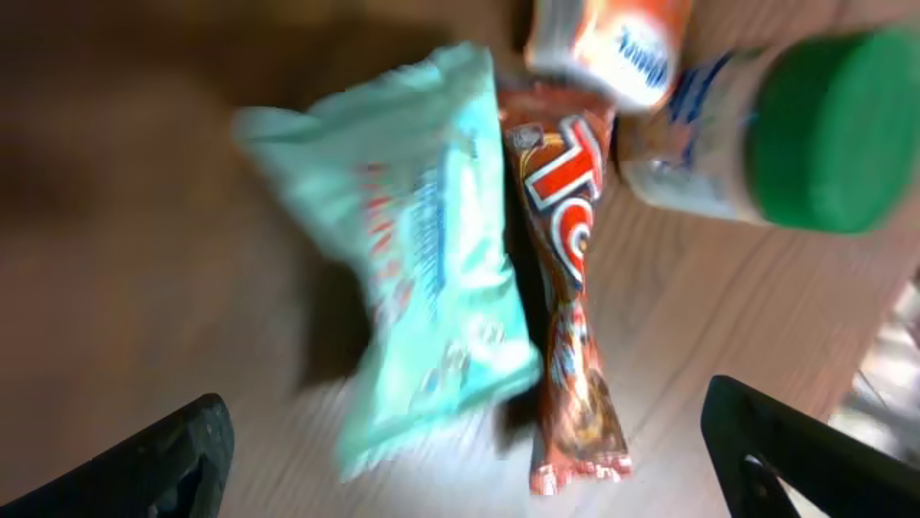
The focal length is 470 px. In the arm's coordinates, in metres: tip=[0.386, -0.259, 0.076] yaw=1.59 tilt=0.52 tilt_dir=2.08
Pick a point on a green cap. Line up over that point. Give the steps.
Green cap: at (776, 137)
Spot straight below the gripper: (375, 341)
Error right in the picture ≈ 0.124 m
Error up in the picture ≈ 0.063 m
Picture right, in the arm's axes = (cos(yaw), sin(yaw)) = (cos(1.59), sin(1.59)) = (-0.019, 1.000)
Picture up, in the arm's axes = (-sin(yaw), cos(yaw)) = (-1.000, -0.019)
Move = error right × picture right + error up × picture up = 0.124 × (-0.019, 1.000) + 0.063 × (-1.000, -0.019) = (-0.065, 0.123) m
New position = tip + move = (0.386, -0.259) + (-0.065, 0.123) = (0.321, -0.136) m
Distance to move = √((-0.065)² + 0.123²) = 0.139 m
Lined up to begin with (within 0.02 m)? 0.139 ≥ 0.02, so no
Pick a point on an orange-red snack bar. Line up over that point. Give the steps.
Orange-red snack bar: at (568, 288)
Spot straight below the gripper: (375, 341)
Error right in the picture ≈ 0.075 m
Error up in the picture ≈ 0.009 m
Picture right, in the arm's axes = (cos(yaw), sin(yaw)) = (cos(1.59), sin(1.59)) = (-0.019, 1.000)
Picture up, in the arm's axes = (-sin(yaw), cos(yaw)) = (-1.000, -0.019)
Move = error right × picture right + error up × picture up = 0.075 × (-0.019, 1.000) + 0.009 × (-1.000, -0.019) = (-0.010, 0.075) m
New position = tip + move = (0.386, -0.259) + (-0.010, 0.075) = (0.376, -0.184) m
Distance to move = √((-0.010)² + 0.075²) = 0.076 m
Lined up to begin with (within 0.02 m)? 0.076 ≥ 0.02, so no
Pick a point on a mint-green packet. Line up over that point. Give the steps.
Mint-green packet: at (431, 274)
Spot straight below the gripper: (375, 341)
Error right in the picture ≈ 0.018 m
Error up in the picture ≈ 0.020 m
Picture right, in the arm's axes = (cos(yaw), sin(yaw)) = (cos(1.59), sin(1.59)) = (-0.019, 1.000)
Picture up, in the arm's axes = (-sin(yaw), cos(yaw)) = (-1.000, -0.019)
Move = error right × picture right + error up × picture up = 0.018 × (-0.019, 1.000) + 0.020 × (-1.000, -0.019) = (-0.020, 0.018) m
New position = tip + move = (0.386, -0.259) + (-0.020, 0.018) = (0.366, -0.241) m
Distance to move = √((-0.020)² + 0.018²) = 0.027 m
Lined up to begin with (within 0.02 m)? 0.027 ≥ 0.02, so no
